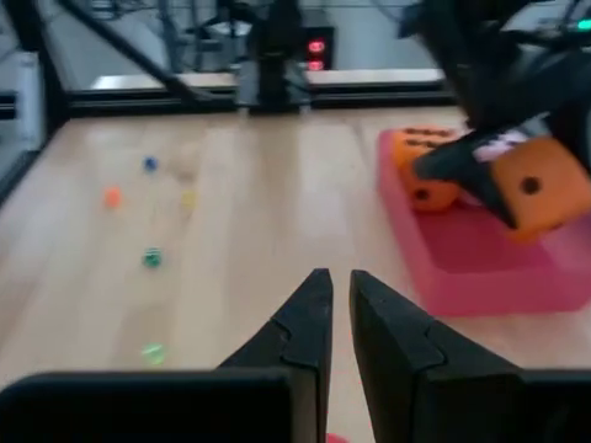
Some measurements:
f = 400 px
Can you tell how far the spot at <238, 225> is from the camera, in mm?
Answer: It's roughly 473 mm from the lens.
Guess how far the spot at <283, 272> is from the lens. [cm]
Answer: I'd say 41.6 cm.
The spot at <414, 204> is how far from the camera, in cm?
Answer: About 48.1 cm from the camera.
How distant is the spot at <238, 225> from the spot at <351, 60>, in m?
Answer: 3.123 m or so.
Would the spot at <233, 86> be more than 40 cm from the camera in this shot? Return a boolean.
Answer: true
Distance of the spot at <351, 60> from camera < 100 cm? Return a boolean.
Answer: false
